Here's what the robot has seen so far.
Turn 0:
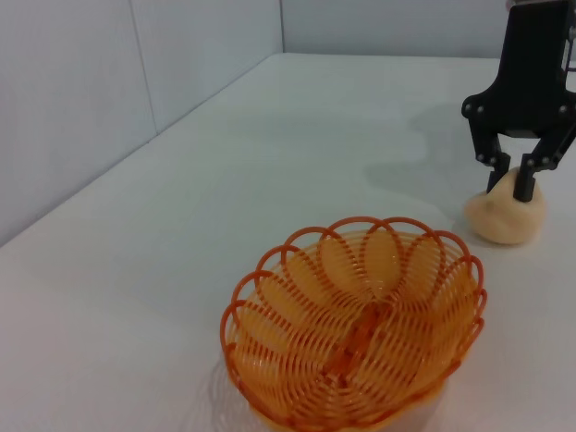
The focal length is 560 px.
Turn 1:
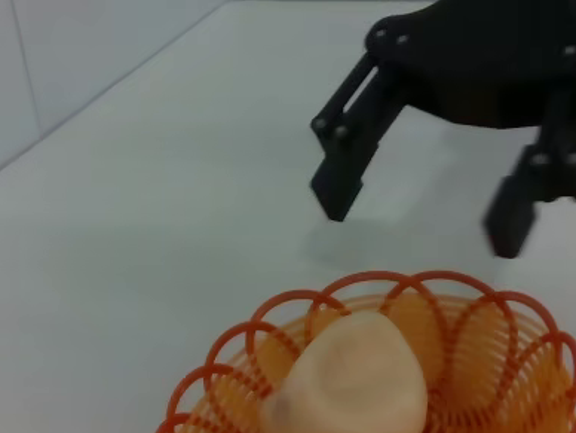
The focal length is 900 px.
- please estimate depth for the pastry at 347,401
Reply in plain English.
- The pastry at 347,401 lies at roughly 28.7 cm from the camera.
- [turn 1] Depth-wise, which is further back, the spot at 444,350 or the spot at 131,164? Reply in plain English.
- Between the spot at 444,350 and the spot at 131,164, the more distant from the lens is the spot at 131,164.
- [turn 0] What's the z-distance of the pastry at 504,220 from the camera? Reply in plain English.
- The pastry at 504,220 sits 38.8 cm from the camera.
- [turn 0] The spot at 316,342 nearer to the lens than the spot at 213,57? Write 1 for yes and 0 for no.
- 1
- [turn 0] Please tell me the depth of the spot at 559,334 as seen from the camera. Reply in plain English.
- The distance from the camera to the spot at 559,334 comes out to 32.4 cm.
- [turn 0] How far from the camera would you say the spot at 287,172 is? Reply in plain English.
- The spot at 287,172 sits 51.9 cm from the camera.
